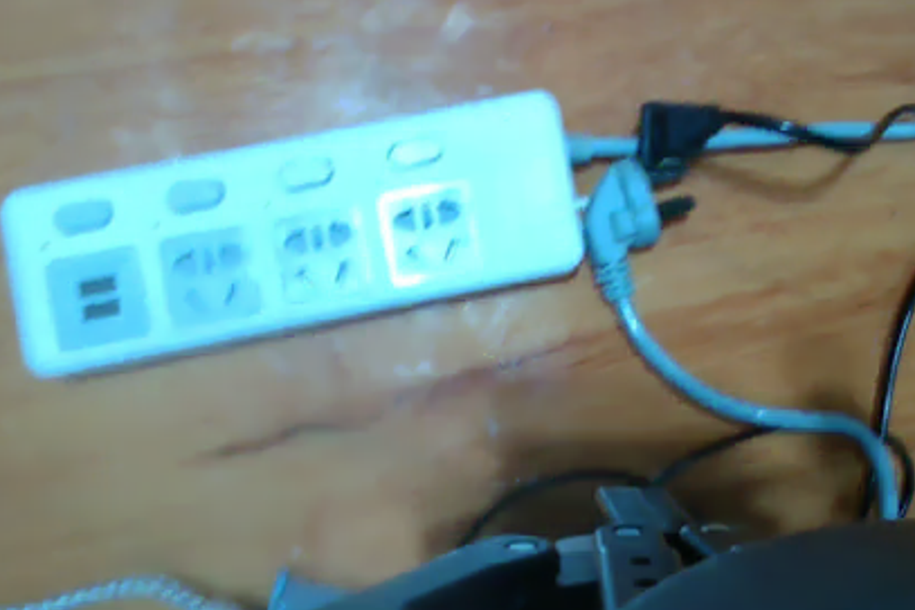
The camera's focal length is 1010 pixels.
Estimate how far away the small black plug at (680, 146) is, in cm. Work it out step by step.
Real size ≈ 3.0 cm
Edge pixels: (678, 180), (683, 103)
Size in the image = √((683 − 678)² + (180 − 103)²) = 77 px
Distance from the camera = focal length × real size / size in the image = 1010 × 3.0 / 77 = 39.4 cm
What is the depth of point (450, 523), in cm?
39.3
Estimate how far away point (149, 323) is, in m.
0.348
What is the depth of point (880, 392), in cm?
39.9
